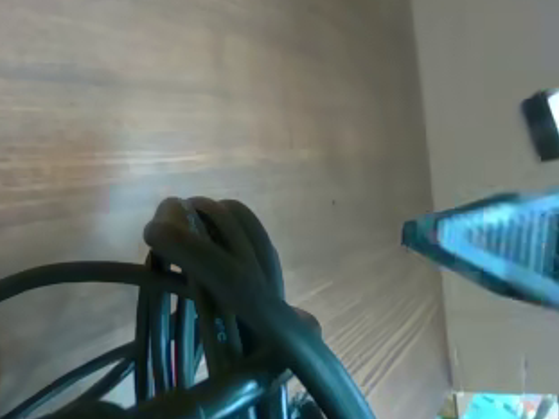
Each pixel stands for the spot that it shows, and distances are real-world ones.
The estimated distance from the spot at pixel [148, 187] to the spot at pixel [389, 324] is 44.1 centimetres.
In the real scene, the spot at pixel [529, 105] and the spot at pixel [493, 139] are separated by 54.6 centimetres, point to point.
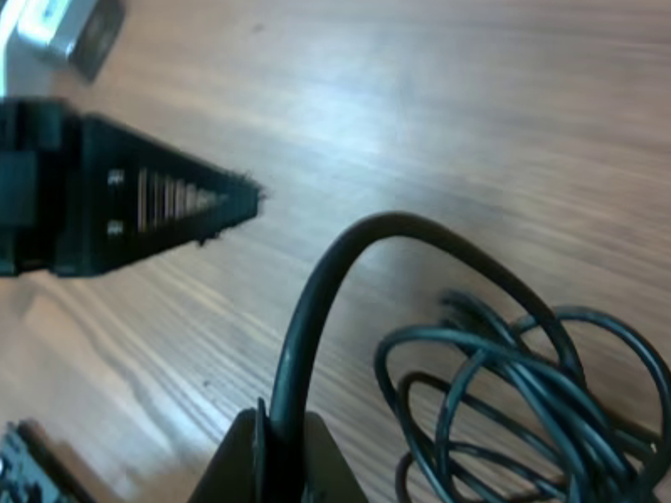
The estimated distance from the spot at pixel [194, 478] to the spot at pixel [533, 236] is 30.3 centimetres.
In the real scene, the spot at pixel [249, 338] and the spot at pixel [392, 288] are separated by 12.1 centimetres, point to point.
